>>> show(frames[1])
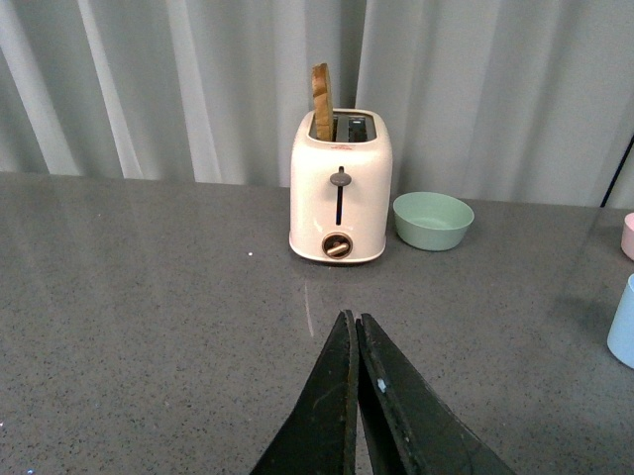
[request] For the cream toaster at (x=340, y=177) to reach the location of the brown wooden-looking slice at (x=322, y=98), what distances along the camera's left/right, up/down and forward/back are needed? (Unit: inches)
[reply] Left 0.8 inches, up 4.4 inches, forward 2.3 inches
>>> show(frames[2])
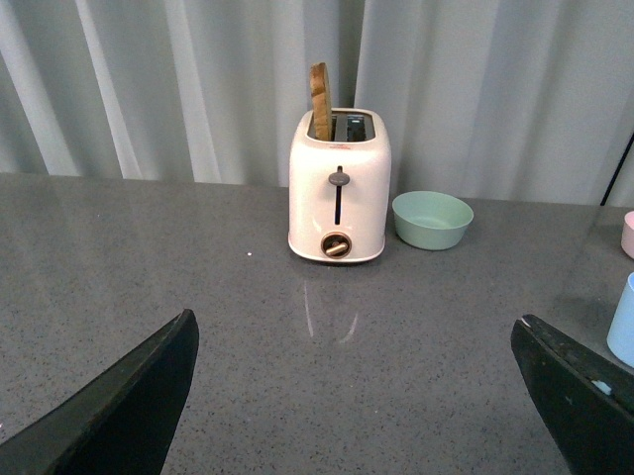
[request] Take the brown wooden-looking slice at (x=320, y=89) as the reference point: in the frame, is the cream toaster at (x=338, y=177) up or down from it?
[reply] Down
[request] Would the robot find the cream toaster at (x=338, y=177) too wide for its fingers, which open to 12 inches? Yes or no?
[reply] No
